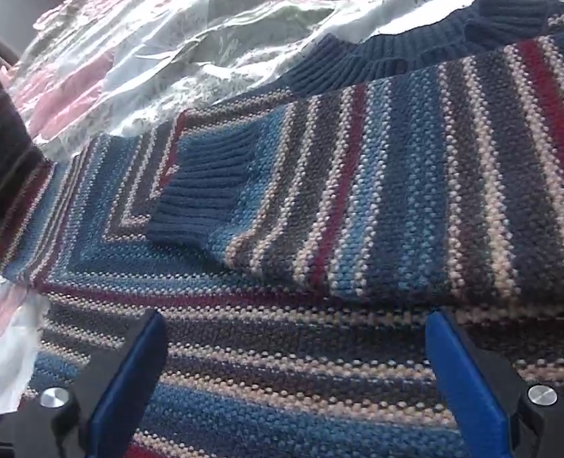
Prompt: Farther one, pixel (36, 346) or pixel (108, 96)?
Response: Pixel (108, 96)

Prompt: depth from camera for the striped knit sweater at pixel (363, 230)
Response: 18.3 cm

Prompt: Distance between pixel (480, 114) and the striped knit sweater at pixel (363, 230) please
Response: 8.1 cm

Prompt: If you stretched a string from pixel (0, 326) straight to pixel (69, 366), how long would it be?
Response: 14.5 cm

